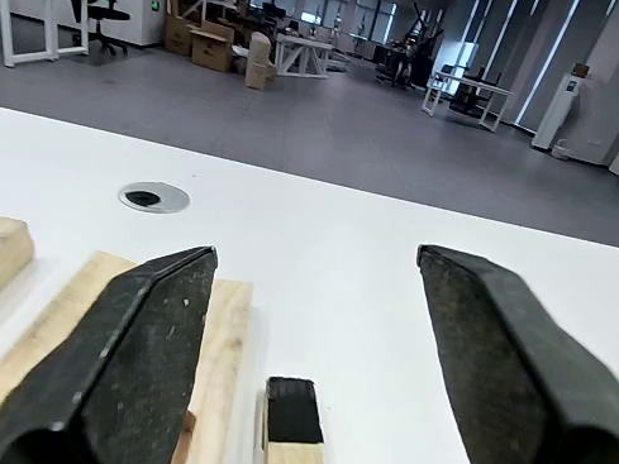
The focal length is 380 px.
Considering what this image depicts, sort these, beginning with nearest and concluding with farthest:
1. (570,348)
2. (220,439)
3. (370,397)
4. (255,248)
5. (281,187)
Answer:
(570,348) < (220,439) < (370,397) < (255,248) < (281,187)

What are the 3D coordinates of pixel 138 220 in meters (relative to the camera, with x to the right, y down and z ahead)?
(-0.132, -0.009, 0.303)

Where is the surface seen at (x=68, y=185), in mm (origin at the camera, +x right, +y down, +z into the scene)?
(-195, -38, 320)

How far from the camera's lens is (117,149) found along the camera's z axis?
396mm

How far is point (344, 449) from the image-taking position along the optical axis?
0.18 m

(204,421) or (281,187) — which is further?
(281,187)

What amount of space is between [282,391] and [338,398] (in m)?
0.03

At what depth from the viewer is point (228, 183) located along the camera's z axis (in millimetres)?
397

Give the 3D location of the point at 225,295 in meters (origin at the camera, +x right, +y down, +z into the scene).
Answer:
(-0.049, 0.037, 0.225)

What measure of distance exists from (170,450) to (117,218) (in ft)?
0.85

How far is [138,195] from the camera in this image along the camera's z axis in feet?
1.09

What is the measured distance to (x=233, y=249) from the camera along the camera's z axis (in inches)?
11.87

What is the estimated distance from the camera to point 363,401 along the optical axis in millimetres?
209

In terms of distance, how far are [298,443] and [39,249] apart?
199 mm

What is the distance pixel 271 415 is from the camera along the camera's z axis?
17.8 centimetres

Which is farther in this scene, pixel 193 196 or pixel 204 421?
pixel 193 196

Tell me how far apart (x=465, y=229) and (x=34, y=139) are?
0.46 meters

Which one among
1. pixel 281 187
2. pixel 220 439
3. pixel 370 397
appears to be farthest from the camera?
pixel 281 187

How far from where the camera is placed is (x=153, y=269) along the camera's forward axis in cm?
7.5

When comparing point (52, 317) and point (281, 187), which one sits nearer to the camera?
point (52, 317)

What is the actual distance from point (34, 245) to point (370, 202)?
1.056 ft

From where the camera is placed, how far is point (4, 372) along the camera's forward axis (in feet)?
0.52
